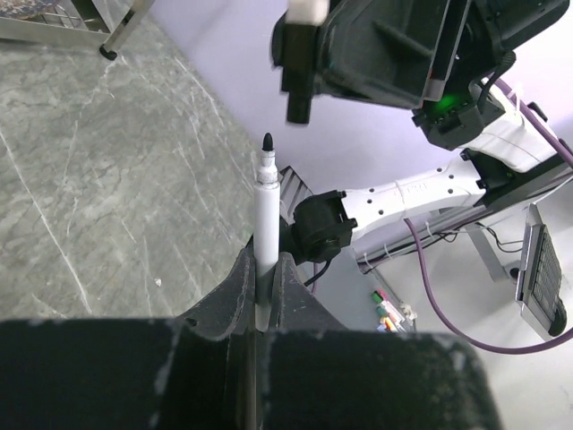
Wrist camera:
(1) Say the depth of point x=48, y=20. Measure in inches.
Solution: 16.6
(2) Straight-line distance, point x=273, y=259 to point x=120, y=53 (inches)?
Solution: 20.9
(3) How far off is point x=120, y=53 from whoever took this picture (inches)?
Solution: 20.5
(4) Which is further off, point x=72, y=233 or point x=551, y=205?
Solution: point x=551, y=205
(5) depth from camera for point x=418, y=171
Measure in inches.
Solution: 29.5
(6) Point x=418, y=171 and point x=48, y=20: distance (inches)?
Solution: 26.6
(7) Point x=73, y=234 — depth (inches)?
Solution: 13.1
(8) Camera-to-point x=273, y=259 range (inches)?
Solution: 4.9
